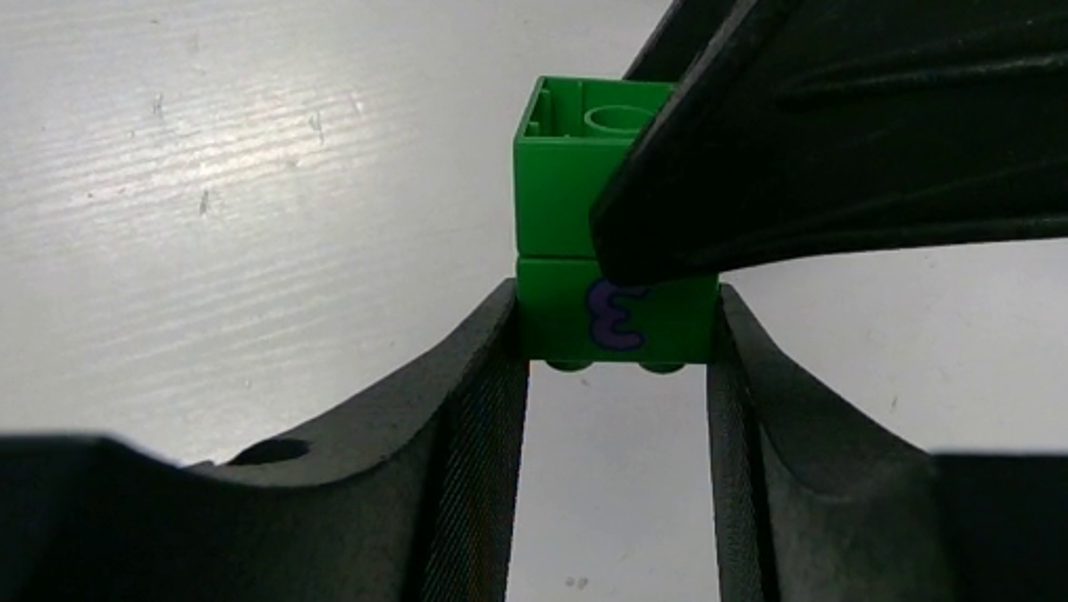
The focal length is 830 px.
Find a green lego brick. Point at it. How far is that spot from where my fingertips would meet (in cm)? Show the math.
Where the fingertips would meet: pixel (620, 295), depth ≈ 14.9 cm
Green lego brick: pixel (560, 192), depth ≈ 12.1 cm
Ahead = object depth - fingertip depth = 12.1 - 14.9 = -2.8 cm
Right of the fingertips ≈ -0.8 cm
Down from the fingertips ≈ -1.8 cm
Total distance = sqrt(ahead^2 + right^2 + down^2) = sqrt((-2.8)^2 + (-0.8)^2 + (-1.8)^2) = 3.4 cm
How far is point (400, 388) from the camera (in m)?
0.094
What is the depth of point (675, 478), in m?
0.353
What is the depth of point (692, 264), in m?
0.120
